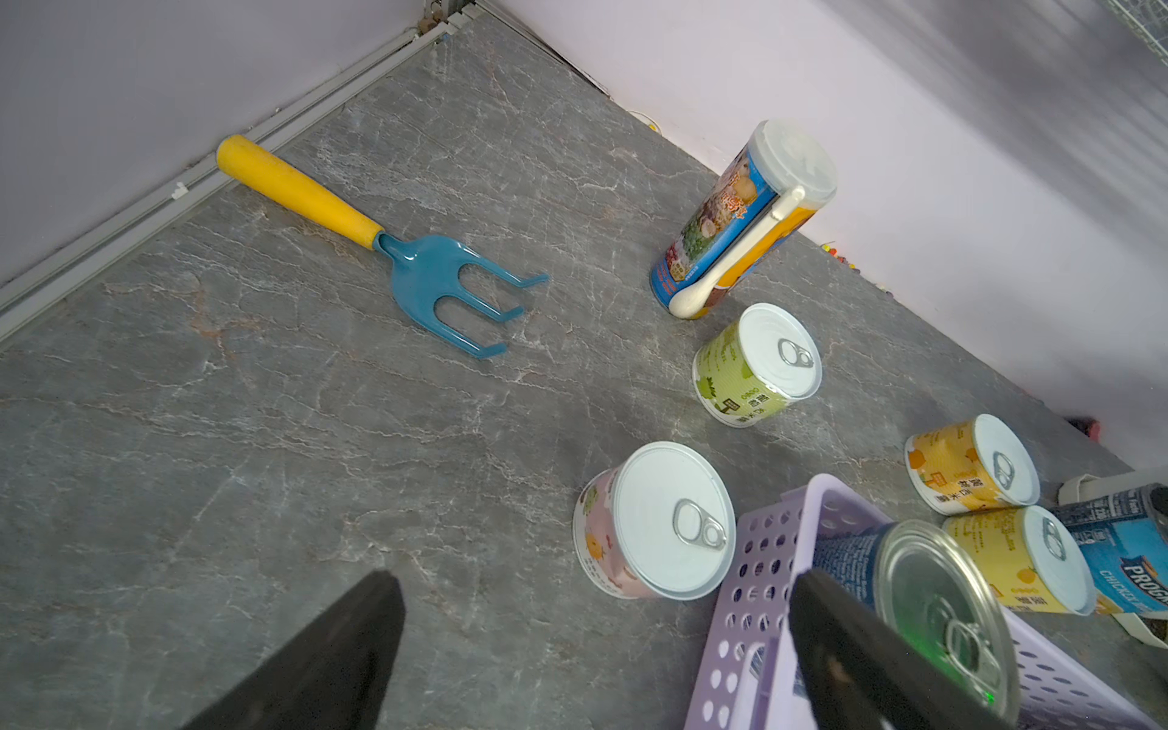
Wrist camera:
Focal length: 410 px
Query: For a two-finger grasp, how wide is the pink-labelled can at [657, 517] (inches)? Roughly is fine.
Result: The span of the pink-labelled can at [657, 517] from edge to edge is 4 in.
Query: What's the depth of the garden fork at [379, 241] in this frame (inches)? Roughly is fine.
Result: The distance between the lens and the garden fork at [379, 241] is 11 in.
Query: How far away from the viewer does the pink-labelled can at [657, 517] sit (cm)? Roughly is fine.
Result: The distance from the camera to the pink-labelled can at [657, 517] is 22 cm.
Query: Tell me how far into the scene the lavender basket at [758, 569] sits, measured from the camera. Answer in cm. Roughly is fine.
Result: The camera is separated from the lavender basket at [758, 569] by 26 cm.
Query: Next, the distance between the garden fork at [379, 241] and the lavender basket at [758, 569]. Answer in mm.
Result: The distance separating the garden fork at [379, 241] and the lavender basket at [758, 569] is roughly 319 mm.
